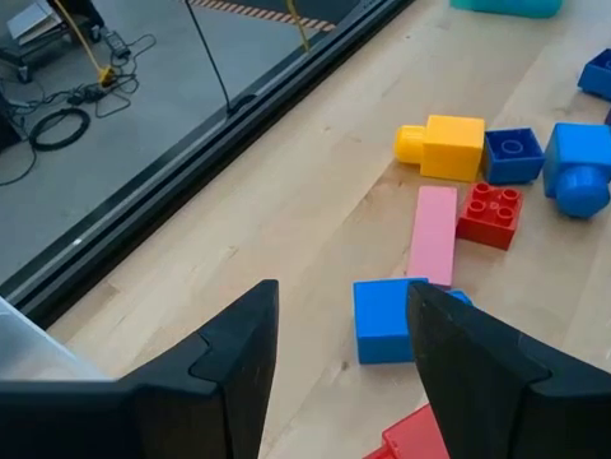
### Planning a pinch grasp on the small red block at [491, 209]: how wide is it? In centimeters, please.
approximately 3.1 cm

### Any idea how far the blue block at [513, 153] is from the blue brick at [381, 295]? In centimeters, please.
approximately 14.3 cm

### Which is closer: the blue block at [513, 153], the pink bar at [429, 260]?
the pink bar

